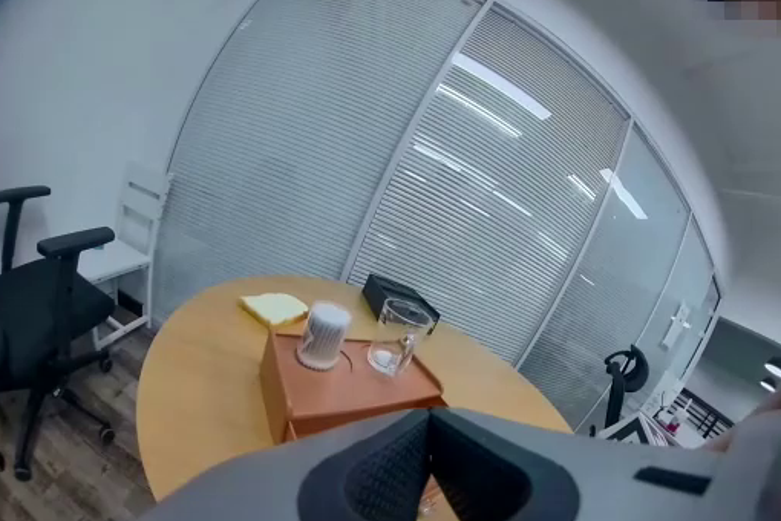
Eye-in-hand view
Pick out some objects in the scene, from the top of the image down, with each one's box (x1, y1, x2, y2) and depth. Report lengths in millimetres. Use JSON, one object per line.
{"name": "black box", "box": [363, 274, 440, 334], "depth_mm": 772}
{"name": "clear glass mug", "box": [368, 297, 433, 375], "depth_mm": 320}
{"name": "white cotton swab container", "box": [296, 302, 351, 371], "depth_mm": 264}
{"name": "brown box", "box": [260, 333, 446, 443], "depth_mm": 216}

